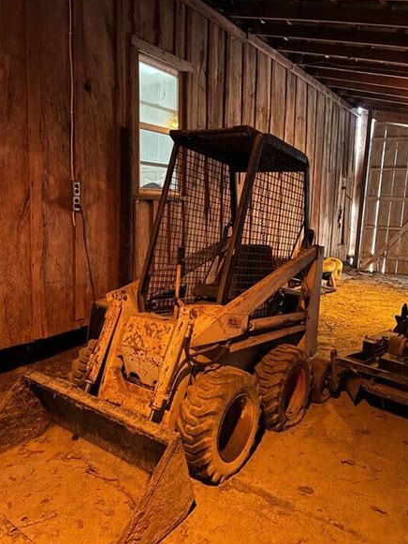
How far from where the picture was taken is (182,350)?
268cm

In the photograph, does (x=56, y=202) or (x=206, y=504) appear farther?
(x=56, y=202)

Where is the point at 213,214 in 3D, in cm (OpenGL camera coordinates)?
(15, 85, -638)

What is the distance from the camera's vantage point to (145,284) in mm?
3370

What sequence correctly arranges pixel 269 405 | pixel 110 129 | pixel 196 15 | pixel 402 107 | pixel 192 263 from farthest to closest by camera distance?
pixel 402 107
pixel 196 15
pixel 110 129
pixel 192 263
pixel 269 405

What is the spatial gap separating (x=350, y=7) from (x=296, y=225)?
367cm

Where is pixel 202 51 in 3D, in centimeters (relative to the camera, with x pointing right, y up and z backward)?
(-2, 315, -607)

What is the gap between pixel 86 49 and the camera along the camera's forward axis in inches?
176

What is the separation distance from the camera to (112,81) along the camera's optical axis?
4.79 meters

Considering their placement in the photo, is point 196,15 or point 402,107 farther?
point 402,107

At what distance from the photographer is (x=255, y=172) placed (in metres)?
2.99

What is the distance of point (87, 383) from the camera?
293 centimetres

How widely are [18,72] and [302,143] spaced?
6.63m

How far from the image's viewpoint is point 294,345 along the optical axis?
410 centimetres

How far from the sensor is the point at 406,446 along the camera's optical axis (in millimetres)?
3281

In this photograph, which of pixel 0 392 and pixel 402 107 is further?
pixel 402 107

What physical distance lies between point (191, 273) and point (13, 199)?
1.93 meters

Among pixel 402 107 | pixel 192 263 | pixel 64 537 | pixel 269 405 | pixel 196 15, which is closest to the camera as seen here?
pixel 64 537

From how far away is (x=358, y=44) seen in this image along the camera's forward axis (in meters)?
6.64

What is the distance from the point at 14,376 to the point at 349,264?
10.8 m

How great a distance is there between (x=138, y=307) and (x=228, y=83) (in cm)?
475

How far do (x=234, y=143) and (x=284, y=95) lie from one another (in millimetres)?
5690

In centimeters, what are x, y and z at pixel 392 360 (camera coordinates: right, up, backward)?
(159, -75, -363)
